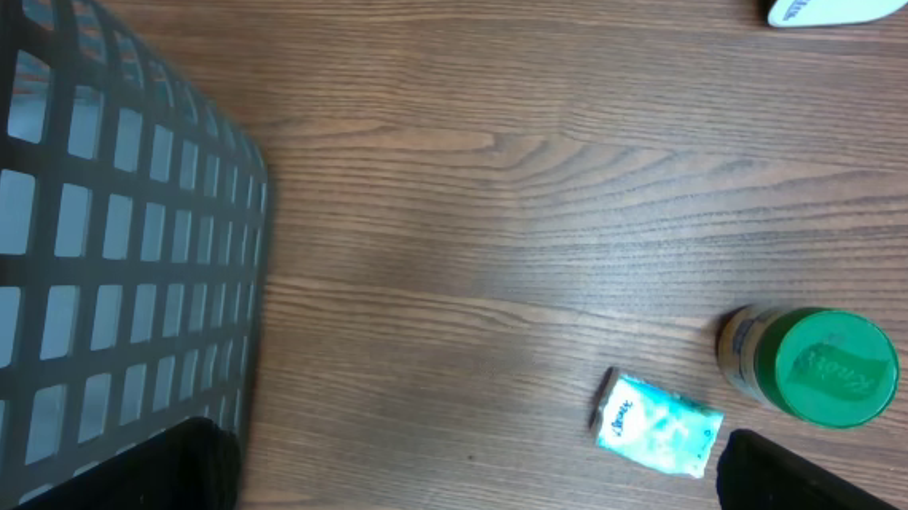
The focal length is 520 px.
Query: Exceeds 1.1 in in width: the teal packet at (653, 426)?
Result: yes
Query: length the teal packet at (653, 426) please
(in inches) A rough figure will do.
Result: 3
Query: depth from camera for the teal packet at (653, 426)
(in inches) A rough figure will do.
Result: 14
